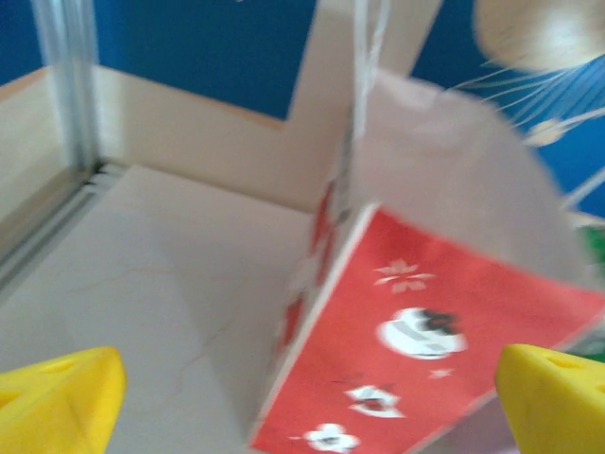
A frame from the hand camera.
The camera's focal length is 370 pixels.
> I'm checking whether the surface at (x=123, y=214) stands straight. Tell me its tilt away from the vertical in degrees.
About 90 deg
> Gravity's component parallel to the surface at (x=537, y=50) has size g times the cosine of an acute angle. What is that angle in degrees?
About 0 deg
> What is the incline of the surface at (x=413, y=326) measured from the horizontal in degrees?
About 88 deg
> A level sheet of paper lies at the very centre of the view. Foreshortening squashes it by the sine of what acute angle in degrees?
About 40 deg
